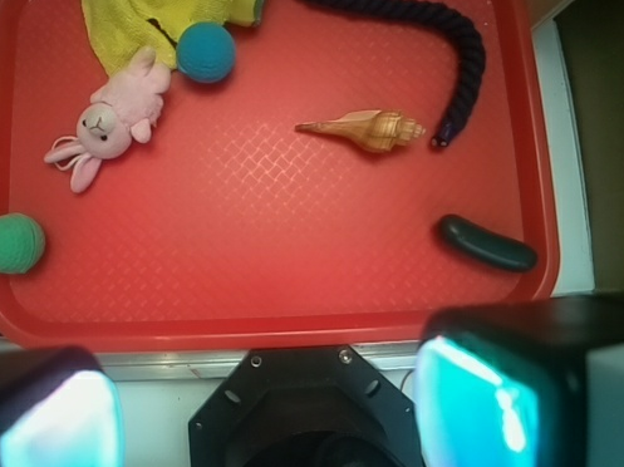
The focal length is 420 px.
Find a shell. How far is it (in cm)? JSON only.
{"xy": [373, 131], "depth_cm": 27.6}
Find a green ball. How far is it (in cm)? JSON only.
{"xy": [13, 242], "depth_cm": 25.6}
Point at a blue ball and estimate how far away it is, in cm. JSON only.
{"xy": [206, 50], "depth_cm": 26.7}
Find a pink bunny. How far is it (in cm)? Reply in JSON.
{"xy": [113, 124], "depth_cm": 26.7}
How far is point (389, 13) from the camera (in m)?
0.295
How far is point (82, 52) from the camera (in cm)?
29.7
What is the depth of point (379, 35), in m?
0.304
